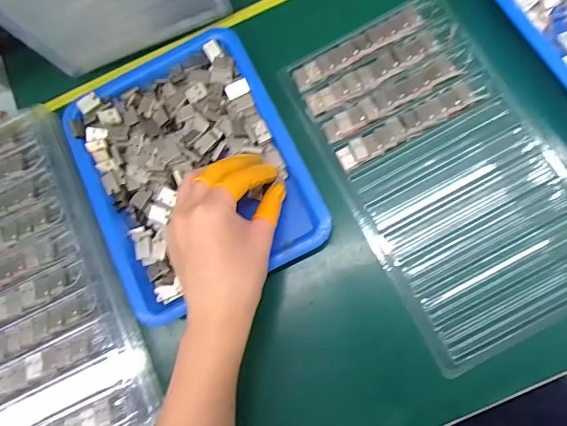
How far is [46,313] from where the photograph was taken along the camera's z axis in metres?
0.336

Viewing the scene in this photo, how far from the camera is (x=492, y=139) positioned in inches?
12.61

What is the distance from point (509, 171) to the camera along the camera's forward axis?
31.5 cm

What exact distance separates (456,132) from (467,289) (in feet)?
0.424

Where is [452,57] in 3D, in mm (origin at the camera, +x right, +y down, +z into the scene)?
(147, -135, 333)

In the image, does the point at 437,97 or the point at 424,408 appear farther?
the point at 437,97

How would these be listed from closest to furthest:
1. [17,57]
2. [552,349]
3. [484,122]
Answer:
[552,349] → [484,122] → [17,57]

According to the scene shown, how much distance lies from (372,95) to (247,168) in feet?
0.429

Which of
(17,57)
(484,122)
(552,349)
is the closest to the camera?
(552,349)

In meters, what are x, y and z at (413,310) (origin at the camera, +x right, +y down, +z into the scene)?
(0.104, 0.078, 0.310)

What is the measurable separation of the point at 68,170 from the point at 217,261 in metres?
0.180

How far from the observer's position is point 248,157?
1.006 feet

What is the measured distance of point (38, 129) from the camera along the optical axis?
1.170ft

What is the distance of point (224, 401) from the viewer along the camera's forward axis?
0.277 m

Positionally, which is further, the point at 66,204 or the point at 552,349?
the point at 66,204

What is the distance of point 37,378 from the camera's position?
0.330 metres

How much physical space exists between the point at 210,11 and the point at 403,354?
34.8 cm

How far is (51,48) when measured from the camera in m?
0.352

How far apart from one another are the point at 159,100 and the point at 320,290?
0.715 ft

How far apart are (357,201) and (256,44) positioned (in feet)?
0.654

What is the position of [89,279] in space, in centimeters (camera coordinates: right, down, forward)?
(-16.0, 5.5, 33.7)

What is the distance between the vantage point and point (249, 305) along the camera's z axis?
274 mm
